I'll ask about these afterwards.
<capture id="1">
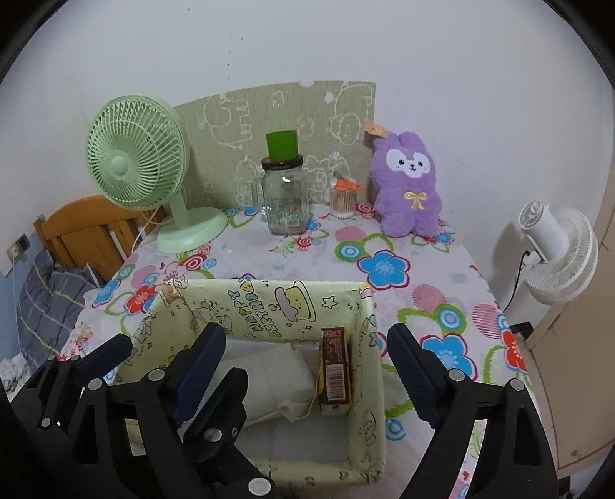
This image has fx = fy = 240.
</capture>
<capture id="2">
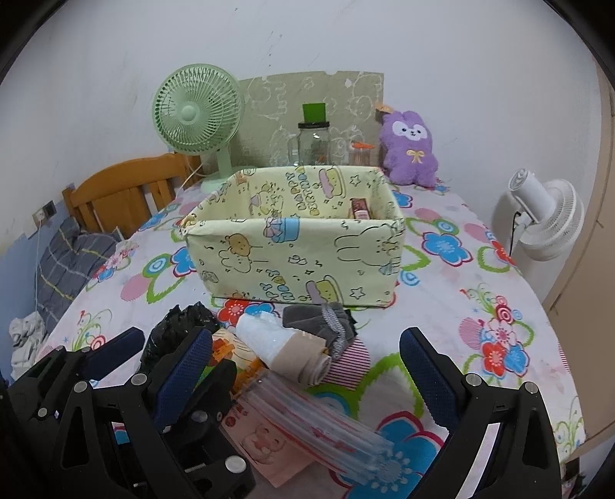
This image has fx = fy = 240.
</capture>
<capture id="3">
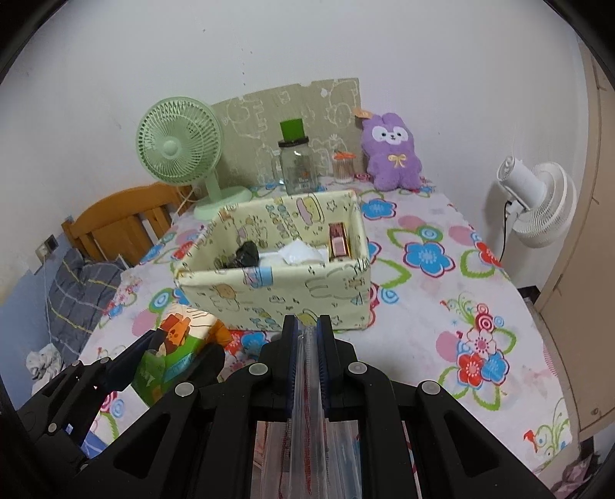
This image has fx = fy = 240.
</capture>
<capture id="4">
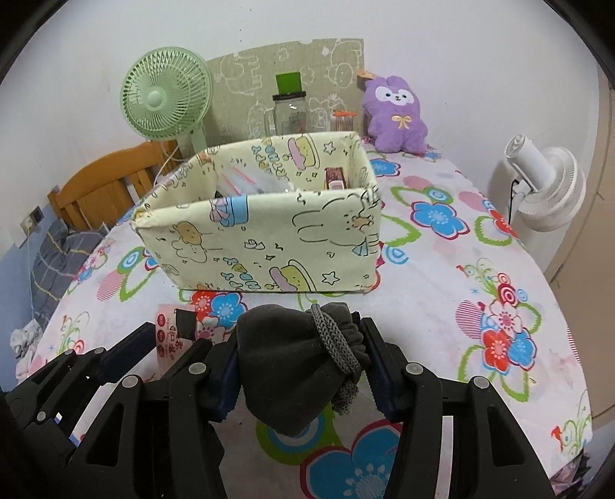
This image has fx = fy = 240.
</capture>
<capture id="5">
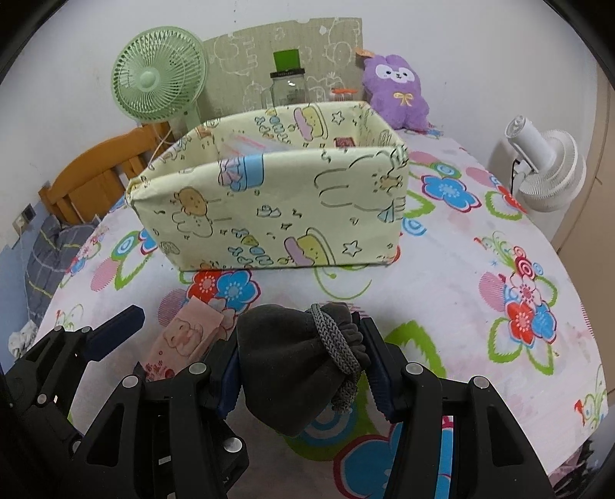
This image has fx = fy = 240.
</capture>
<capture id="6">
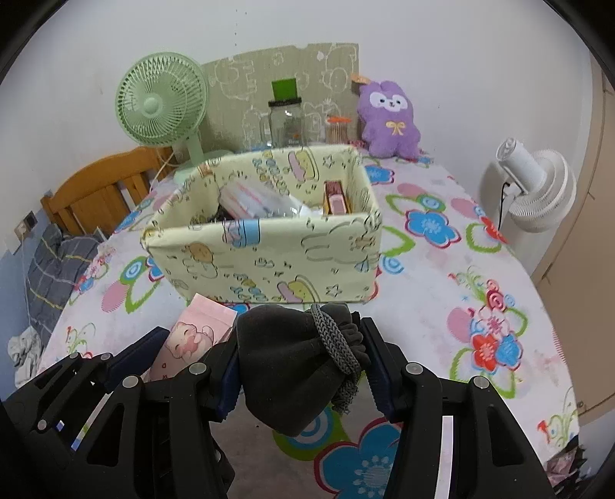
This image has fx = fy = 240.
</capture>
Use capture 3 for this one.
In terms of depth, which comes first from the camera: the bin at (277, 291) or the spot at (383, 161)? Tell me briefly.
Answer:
Looks like the bin at (277, 291).
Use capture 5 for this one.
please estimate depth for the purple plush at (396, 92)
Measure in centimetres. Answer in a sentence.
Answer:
The camera is 36.5cm from the purple plush at (396, 92).
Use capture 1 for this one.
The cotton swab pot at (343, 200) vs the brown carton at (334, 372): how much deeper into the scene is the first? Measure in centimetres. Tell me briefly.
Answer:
By about 27.9cm.
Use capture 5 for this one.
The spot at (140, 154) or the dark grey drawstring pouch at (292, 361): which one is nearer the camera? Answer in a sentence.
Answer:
The dark grey drawstring pouch at (292, 361) is nearer the lens.
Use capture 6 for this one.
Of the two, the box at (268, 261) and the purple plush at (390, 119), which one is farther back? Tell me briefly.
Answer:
The purple plush, by depth.
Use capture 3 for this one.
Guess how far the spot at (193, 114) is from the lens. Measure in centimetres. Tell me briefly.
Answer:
Estimated at 36.6cm.
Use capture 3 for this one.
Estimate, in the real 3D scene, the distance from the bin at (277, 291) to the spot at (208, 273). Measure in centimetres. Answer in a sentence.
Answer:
I'd say 6.7cm.
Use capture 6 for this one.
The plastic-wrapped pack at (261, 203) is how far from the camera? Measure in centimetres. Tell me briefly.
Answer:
Maybe 19.9cm.
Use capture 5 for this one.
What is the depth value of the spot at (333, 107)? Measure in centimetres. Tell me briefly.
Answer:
About 21.0cm.
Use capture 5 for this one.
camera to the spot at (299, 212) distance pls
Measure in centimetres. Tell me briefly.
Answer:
Roughly 14.3cm from the viewpoint.
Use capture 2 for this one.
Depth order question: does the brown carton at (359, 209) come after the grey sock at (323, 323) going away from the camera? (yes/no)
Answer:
Yes
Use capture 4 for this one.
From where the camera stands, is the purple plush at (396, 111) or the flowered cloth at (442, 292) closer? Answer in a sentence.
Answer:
That's the flowered cloth.
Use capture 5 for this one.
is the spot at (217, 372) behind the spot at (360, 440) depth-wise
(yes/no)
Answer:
No
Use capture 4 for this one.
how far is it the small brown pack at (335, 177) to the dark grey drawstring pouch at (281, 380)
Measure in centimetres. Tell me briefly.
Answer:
Best guess: 20.1cm.
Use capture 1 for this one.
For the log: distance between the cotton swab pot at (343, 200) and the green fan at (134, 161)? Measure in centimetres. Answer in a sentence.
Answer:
My estimate is 38.0cm.
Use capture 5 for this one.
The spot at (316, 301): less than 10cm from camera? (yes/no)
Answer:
No
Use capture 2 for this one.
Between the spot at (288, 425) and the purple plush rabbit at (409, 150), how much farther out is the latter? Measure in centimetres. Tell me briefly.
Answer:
Around 33.4cm, I think.
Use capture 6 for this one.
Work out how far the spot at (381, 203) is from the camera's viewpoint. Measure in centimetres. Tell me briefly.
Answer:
Roughly 33.1cm.
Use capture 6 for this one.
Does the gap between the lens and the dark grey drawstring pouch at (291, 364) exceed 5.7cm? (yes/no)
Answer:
Yes
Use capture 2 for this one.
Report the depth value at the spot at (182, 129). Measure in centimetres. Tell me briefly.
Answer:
Looks like 38.7cm.
